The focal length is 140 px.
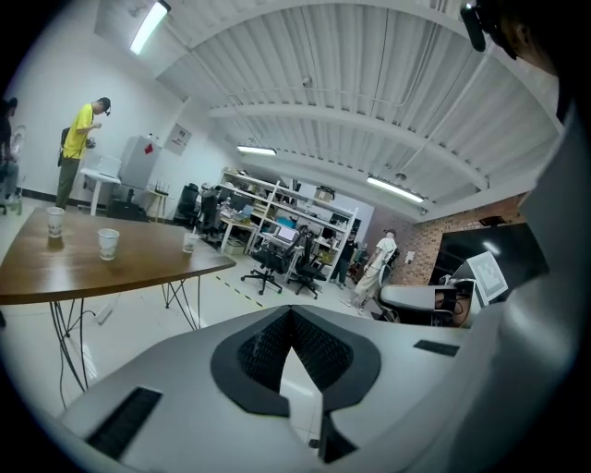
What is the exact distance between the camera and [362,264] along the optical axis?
5153 mm

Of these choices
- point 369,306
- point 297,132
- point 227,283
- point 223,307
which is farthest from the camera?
point 369,306

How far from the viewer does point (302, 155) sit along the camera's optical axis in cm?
346.4

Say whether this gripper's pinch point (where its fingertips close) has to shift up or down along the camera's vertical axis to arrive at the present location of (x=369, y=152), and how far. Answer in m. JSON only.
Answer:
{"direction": "up", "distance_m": 1.580}

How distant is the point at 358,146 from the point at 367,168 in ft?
2.475

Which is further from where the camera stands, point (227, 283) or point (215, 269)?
point (227, 283)

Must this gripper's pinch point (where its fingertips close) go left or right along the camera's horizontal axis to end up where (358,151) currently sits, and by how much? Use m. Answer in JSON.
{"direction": "right", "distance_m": 1.301}

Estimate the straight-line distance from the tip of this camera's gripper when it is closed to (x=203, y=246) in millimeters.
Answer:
914

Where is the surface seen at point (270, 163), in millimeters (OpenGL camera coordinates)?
(-695, 2183, -4115)

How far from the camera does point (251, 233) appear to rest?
12.192 feet

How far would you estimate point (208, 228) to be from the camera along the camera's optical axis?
233.0 centimetres

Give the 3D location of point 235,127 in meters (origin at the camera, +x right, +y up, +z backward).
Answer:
(-1.474, 2.742, -3.024)

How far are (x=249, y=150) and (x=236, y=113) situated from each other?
1.027m

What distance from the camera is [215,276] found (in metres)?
1.824

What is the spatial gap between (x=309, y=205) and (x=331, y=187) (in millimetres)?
970

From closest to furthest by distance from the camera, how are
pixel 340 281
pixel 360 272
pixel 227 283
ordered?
pixel 227 283 < pixel 340 281 < pixel 360 272

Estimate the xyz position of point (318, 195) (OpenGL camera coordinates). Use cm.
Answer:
(60.4, 86.3, -317.3)

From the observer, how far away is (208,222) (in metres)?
2.354

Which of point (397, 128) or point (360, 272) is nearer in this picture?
point (397, 128)

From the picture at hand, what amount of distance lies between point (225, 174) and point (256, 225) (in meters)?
2.104

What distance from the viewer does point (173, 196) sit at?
2645mm

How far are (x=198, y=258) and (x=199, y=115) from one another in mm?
3666

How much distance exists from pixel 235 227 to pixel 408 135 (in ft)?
14.044

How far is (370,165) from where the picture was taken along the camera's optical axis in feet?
8.701

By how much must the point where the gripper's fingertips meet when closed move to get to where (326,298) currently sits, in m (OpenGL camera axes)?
(0.695, -1.318, -2.559)

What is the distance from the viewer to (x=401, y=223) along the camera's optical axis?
407.6 cm

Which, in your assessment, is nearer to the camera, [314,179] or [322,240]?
[322,240]
